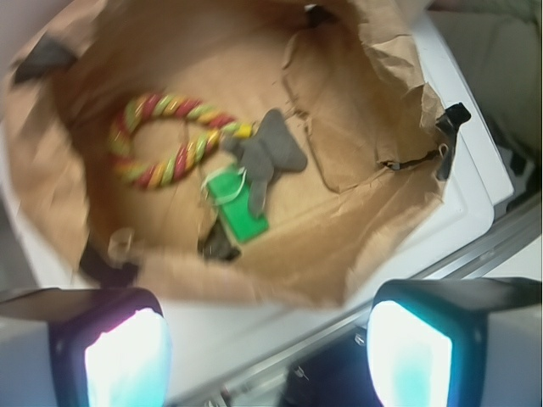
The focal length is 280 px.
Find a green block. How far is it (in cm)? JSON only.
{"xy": [223, 186], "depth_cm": 22.0}
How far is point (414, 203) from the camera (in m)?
0.140
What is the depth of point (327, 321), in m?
0.242
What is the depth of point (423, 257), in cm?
24.8
